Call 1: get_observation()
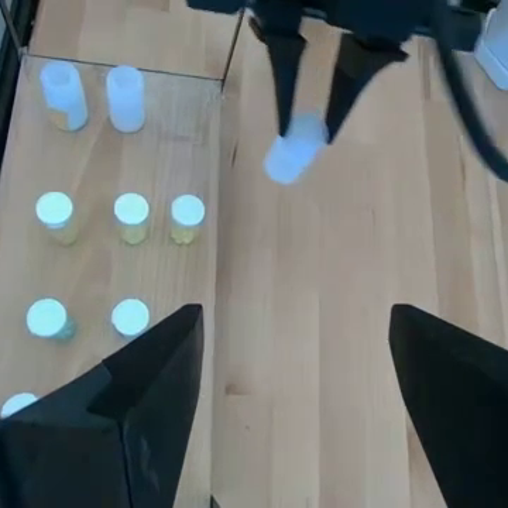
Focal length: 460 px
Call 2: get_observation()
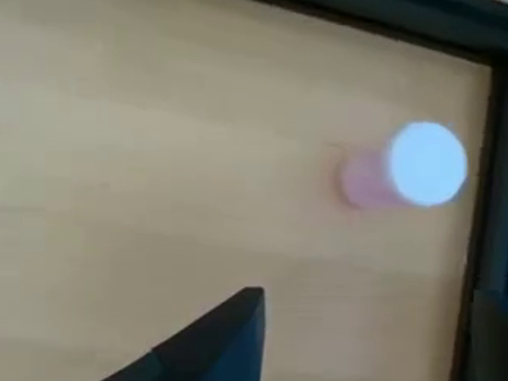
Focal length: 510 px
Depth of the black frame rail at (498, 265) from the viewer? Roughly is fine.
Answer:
The camera is separated from the black frame rail at (498, 265) by 9in.
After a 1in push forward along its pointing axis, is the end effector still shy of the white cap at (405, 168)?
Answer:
yes
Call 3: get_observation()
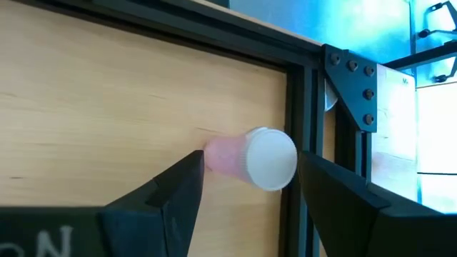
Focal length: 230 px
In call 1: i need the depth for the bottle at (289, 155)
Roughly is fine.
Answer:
Seen from the camera, the bottle at (289, 155) lies at a depth of 13in.
